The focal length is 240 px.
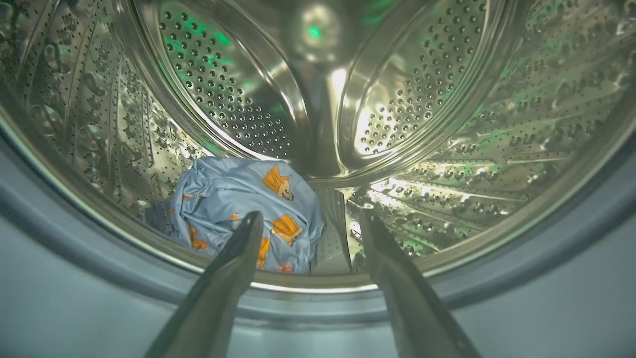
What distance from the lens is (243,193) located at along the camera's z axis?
0.818ft

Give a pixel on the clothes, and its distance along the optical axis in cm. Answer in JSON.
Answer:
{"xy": [223, 198], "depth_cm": 24.7}
